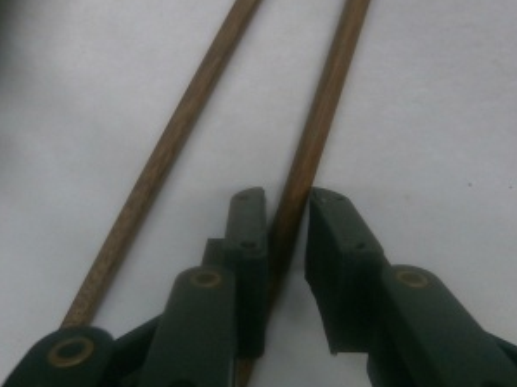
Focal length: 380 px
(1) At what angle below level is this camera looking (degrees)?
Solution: 83°
